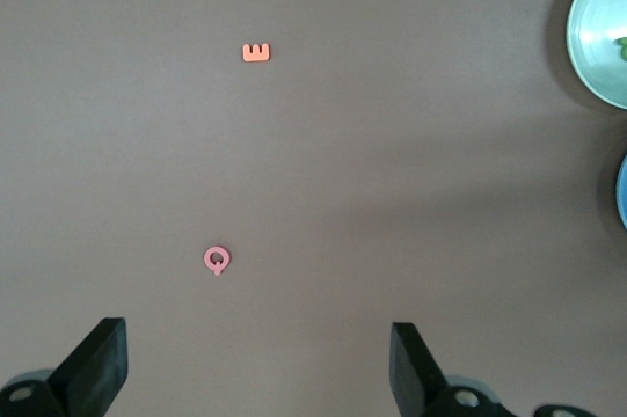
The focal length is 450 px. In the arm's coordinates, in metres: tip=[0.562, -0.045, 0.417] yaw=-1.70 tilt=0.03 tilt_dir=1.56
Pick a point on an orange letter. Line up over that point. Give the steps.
Orange letter: at (256, 52)
Spot straight below the gripper: (289, 192)
Offset right in the image ≈ -0.037 m
Offset up in the image ≈ 0.177 m
Image right, in the arm's axes = (cos(yaw), sin(yaw)) = (cos(-1.70), sin(-1.70)) = (-0.129, -0.992)
Image up, in the arm's axes = (-sin(yaw), cos(yaw)) = (0.992, -0.129)
Move = offset right × image right + offset up × image up = -0.037 × (-0.129, -0.992) + 0.177 × (0.992, -0.129) = (0.180, 0.014) m
New position = tip + move = (0.562, -0.045) + (0.180, 0.014) = (0.742, -0.031) m
Length of the move = √(0.180² + 0.014²) = 0.181 m
Lined up before moving (within 0.02 m)? 0.181 ≥ 0.02, so no
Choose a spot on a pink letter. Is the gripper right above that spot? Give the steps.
Pink letter: at (216, 260)
Spot straight below the gripper: (289, 192)
Offset right in the image ≈ -0.098 m
Offset up in the image ≈ -0.089 m
Image right, in the arm's axes = (cos(yaw), sin(yaw)) = (cos(-1.70), sin(-1.70)) = (-0.129, -0.992)
Image up, in the arm's axes = (-sin(yaw), cos(yaw)) = (0.992, -0.129)
Move = offset right × image right + offset up × image up = -0.098 × (-0.129, -0.992) + (-0.089) × (0.992, -0.129) = (-0.076, 0.109) m
New position = tip + move = (0.562, -0.045) + (-0.076, 0.109) = (0.486, 0.064) m
Length of the move = √((-0.076)² + 0.109²) = 0.133 m
Lined up (within 0.02 m)? 0.133 ≥ 0.02, so no
